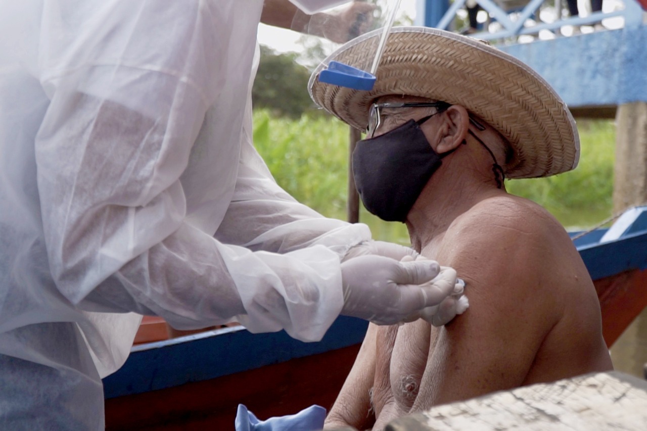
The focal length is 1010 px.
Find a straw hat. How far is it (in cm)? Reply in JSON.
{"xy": [463, 87], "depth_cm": 142.2}
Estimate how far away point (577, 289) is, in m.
1.328
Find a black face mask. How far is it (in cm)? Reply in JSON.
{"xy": [394, 170], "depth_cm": 144.7}
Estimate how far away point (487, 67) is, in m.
1.413
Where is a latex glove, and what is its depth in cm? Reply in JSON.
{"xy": [390, 288], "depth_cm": 120.4}
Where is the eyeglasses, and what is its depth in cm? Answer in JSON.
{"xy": [410, 104], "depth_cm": 146.4}
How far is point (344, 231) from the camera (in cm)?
133.7
